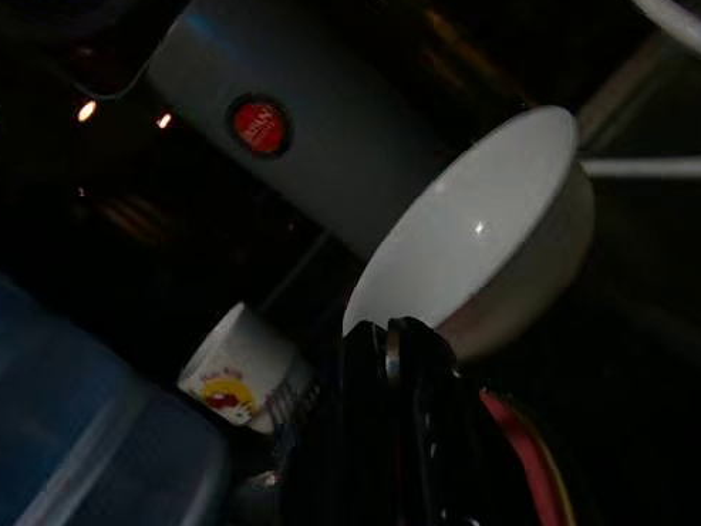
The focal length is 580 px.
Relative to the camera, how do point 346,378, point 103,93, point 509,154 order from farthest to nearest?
point 103,93
point 509,154
point 346,378

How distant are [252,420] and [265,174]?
0.192 m

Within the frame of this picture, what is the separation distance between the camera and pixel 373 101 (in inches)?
16.20

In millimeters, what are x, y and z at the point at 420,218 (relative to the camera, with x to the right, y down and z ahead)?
(44, -29, 373)

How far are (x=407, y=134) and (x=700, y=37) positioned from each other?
0.642ft

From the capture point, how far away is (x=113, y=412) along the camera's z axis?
44.3 cm

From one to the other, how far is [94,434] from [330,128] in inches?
10.98

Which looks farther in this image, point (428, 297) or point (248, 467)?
point (248, 467)

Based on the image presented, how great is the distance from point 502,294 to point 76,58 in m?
0.332

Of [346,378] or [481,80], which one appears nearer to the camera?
[346,378]

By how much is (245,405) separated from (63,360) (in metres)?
0.155

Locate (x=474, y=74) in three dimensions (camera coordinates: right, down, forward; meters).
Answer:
(0.097, -0.147, 0.455)

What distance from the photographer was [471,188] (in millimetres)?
356

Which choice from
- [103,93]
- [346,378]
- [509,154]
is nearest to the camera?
[346,378]

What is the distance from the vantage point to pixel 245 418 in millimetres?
456

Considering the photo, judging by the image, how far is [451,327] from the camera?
244 mm

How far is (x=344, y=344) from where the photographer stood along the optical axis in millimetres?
93

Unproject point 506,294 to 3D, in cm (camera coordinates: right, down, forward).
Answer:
(6.4, 1.3, 24.1)

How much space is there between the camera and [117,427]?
438 mm

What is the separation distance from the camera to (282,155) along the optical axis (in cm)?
41.0

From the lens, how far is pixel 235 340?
447 millimetres

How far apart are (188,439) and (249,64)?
0.304 meters
